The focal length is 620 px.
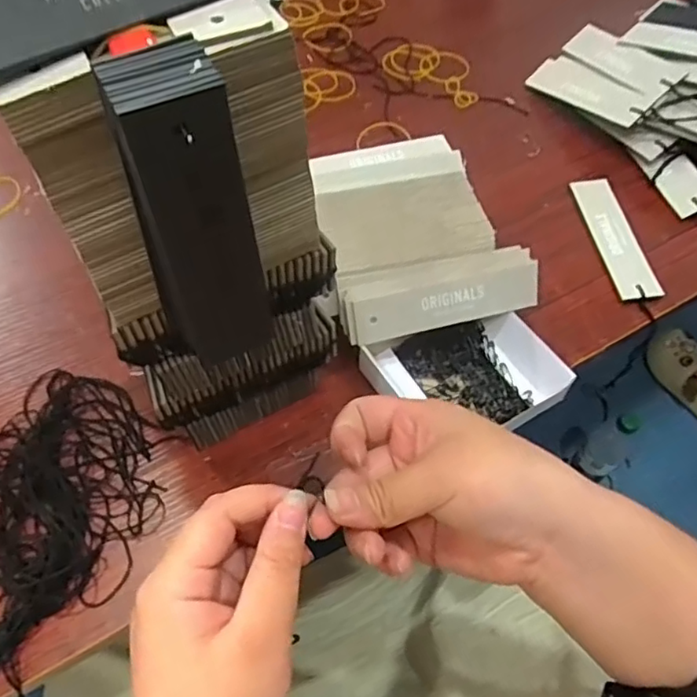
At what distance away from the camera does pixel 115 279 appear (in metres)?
0.255

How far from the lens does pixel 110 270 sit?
0.824 ft

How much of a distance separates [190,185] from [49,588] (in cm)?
25.2

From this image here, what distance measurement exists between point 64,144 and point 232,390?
17.9cm

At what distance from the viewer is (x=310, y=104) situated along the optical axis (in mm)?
597

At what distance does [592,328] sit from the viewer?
1.510 ft

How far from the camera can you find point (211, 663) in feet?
0.718

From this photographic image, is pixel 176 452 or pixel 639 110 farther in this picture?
pixel 639 110

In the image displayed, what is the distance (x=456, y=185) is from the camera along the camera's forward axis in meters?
0.440

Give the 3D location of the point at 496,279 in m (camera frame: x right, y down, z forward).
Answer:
(0.097, -0.045, 0.407)

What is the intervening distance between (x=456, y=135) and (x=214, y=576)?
0.476 m

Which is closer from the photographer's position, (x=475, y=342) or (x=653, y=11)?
(x=475, y=342)

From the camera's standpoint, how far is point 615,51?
1.892 feet

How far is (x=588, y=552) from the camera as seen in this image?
257 mm

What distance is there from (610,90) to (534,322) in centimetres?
26.2

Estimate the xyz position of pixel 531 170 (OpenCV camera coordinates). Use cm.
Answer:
(16.3, -15.9, 55.7)

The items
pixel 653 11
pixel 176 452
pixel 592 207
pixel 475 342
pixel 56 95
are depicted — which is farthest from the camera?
pixel 653 11

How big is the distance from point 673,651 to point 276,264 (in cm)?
24.3

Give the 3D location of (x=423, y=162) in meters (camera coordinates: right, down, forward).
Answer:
(0.058, -0.143, 0.478)

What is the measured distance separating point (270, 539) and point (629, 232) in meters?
0.399

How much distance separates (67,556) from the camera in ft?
1.125

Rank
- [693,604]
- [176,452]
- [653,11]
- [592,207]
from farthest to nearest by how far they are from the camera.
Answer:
[653,11], [592,207], [176,452], [693,604]

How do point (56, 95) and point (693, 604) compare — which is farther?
point (693, 604)
